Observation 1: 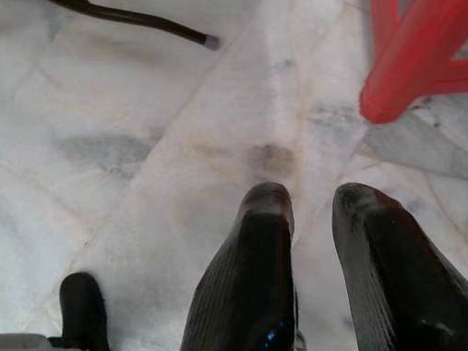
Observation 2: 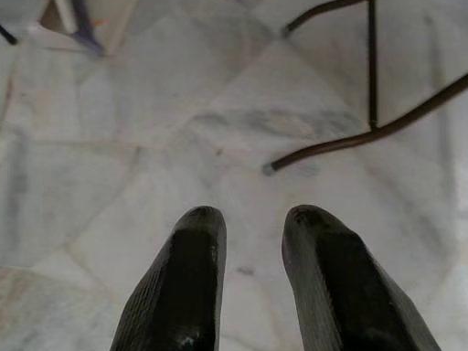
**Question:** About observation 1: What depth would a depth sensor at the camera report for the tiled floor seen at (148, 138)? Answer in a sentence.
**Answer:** That's 73.0 centimeters.

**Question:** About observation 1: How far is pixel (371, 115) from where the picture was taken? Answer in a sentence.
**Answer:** I'd estimate 66.3 centimeters.

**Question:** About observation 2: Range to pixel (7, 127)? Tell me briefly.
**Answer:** 96.5 centimeters or so.

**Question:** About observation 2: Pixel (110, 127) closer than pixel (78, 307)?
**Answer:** no

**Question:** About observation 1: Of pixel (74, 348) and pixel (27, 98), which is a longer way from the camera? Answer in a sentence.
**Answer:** My answer is pixel (27, 98).

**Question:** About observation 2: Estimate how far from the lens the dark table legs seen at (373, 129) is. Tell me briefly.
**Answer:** Roughly 71.2 centimeters from the viewpoint.

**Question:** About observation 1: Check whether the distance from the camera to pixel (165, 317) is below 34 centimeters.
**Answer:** no

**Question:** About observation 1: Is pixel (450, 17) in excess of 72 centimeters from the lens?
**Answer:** no

